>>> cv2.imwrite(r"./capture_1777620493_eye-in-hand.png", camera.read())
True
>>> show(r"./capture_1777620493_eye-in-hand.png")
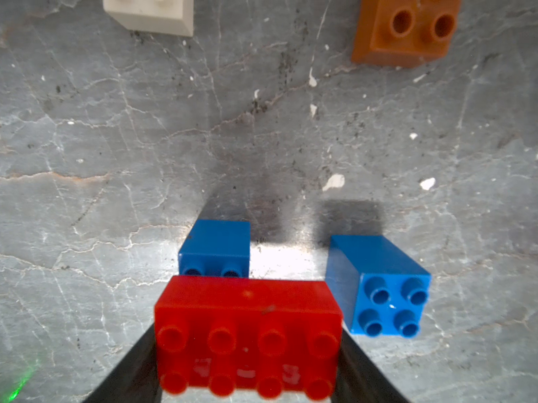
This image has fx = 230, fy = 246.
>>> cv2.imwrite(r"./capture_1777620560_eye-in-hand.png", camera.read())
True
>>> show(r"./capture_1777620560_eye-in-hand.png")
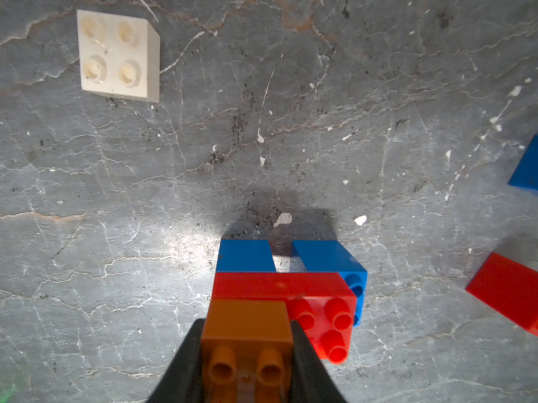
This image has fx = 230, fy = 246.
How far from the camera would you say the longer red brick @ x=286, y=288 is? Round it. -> 11 centimetres
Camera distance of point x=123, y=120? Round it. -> 12 centimetres
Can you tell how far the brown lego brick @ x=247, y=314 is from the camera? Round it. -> 9 centimetres
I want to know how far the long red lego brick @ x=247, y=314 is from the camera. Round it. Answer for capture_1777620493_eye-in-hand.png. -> 8 centimetres
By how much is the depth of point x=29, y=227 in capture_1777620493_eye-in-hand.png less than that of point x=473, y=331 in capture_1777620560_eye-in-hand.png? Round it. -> 7 centimetres
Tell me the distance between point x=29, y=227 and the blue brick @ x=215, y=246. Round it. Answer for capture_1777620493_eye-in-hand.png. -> 12 centimetres
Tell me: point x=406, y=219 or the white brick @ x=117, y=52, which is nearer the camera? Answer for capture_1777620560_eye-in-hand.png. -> the white brick @ x=117, y=52
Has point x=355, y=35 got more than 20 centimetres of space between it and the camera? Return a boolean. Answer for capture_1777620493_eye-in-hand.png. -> false
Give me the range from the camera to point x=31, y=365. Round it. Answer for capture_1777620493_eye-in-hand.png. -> 15 centimetres
